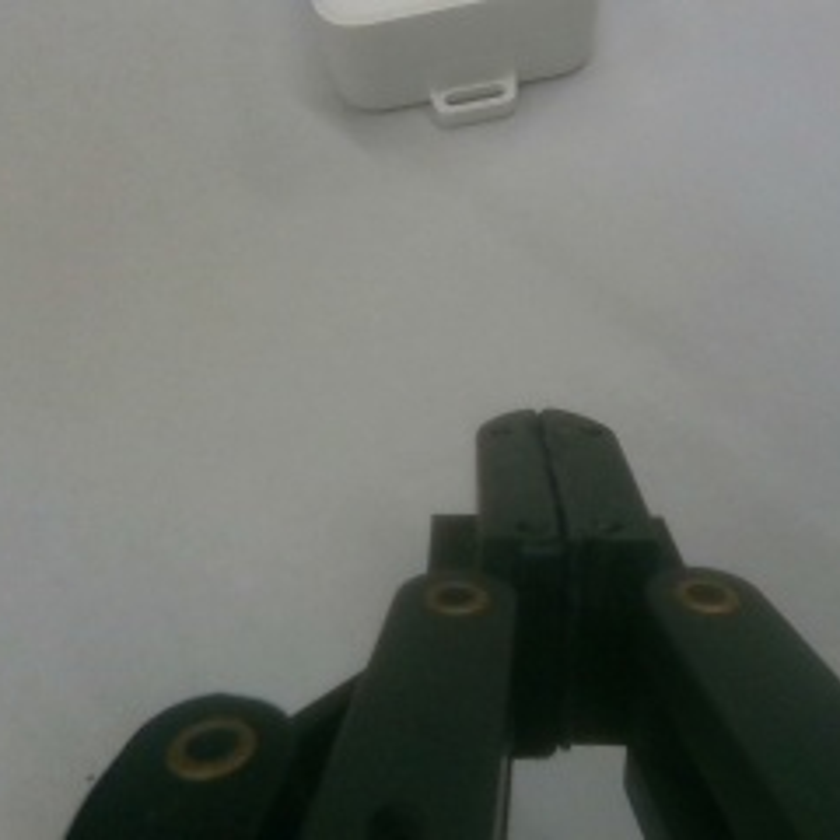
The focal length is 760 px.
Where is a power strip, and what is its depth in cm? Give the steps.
Position in the image: (453, 50)
Endpoints: (323, 56), (589, 56)
Size in pixels = 589 - 323 = 266 px
Actual size ≈ 6.7 cm
Distance from the camera = focal length * actual size / size in pixels = 760 * 6.7 / 266 = 19.1 cm
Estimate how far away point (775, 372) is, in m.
0.164
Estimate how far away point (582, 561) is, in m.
0.080
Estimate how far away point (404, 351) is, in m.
0.173
